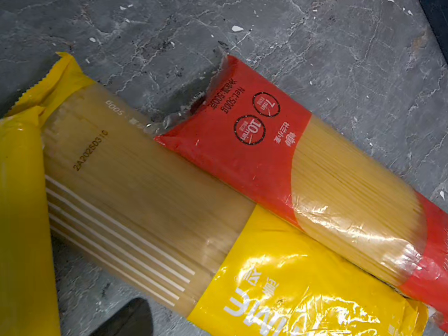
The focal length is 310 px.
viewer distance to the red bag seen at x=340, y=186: 21 cm
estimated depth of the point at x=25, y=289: 19 cm
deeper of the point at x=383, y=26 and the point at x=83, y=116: The point at x=383, y=26
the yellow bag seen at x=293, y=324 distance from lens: 20 cm
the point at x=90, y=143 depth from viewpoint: 21 cm
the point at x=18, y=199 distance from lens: 20 cm
